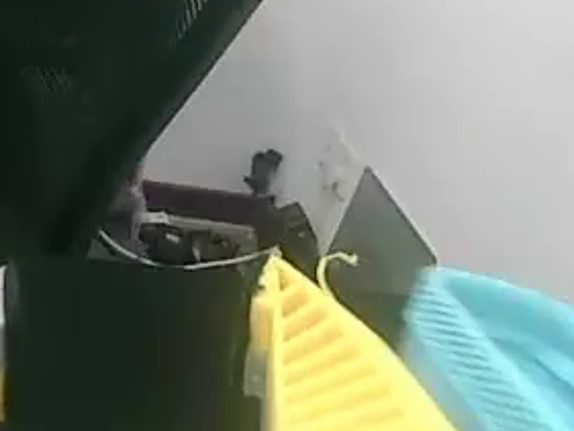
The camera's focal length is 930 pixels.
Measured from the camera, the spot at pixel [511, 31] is 125 cm away.
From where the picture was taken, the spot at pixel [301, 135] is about 173 cm away.
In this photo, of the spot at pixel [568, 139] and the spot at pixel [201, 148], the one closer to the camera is the spot at pixel [568, 139].
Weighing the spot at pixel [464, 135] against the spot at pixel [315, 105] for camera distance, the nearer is the spot at pixel [464, 135].
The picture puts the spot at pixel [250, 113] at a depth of 176 cm.
